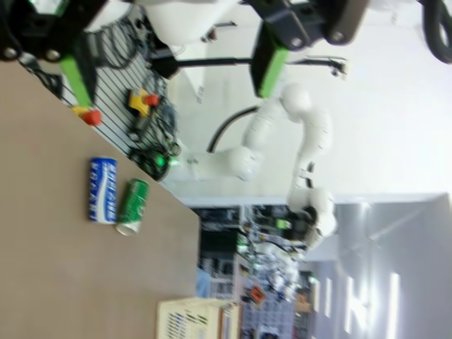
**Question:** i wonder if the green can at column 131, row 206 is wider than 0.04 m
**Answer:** Yes.

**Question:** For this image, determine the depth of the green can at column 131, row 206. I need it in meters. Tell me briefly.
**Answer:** 0.679 m.

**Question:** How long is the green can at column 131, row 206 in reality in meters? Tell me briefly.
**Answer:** About 0.139 m.

